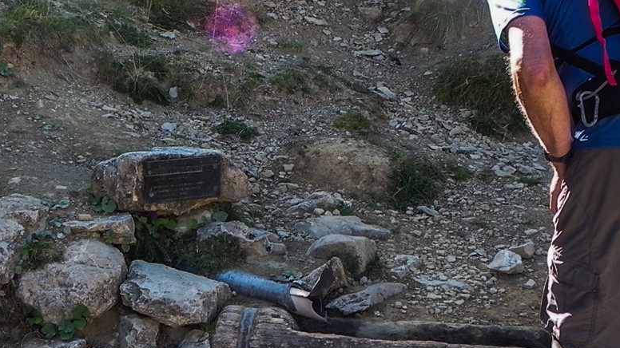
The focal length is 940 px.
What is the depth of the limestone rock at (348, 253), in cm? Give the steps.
Endpoints: (311, 244), (366, 271)
Real size ≈ 32.5 cm
Size in the image = √((366 - 311)² + (271 - 244)²) = 61 px
Distance = focal length · real size / size in the image = 940 · 32.5 / 61 = 500.8 cm
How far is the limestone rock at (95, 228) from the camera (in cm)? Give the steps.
Endpoints: (63, 230), (135, 230)
Real size ≈ 34.7 cm
Size in the image = 135 - 63 = 72 px
Distance = focal length · real size / size in the image = 940 · 34.7 / 72 = 453.0 cm
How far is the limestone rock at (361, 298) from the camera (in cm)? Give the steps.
Endpoints: (330, 311), (404, 284)
Real size ≈ 38.8 cm
Size in the image = √((404 - 330)² + (311 - 284)²) = 79 px
Distance = focal length · real size / size in the image = 940 · 38.8 / 79 = 461.7 cm
